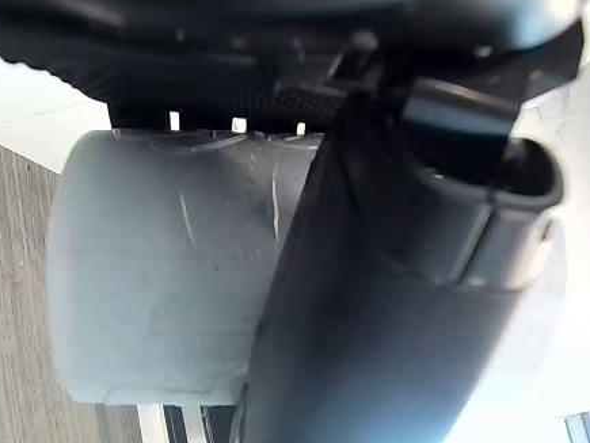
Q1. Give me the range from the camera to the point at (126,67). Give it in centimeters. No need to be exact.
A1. 6

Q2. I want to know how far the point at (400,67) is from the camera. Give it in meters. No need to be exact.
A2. 0.05

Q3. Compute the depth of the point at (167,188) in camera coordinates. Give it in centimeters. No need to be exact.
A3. 9

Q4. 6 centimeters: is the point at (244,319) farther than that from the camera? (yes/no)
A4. yes

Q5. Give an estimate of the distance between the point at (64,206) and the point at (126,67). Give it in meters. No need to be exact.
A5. 0.05

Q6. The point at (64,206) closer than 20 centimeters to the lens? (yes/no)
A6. yes

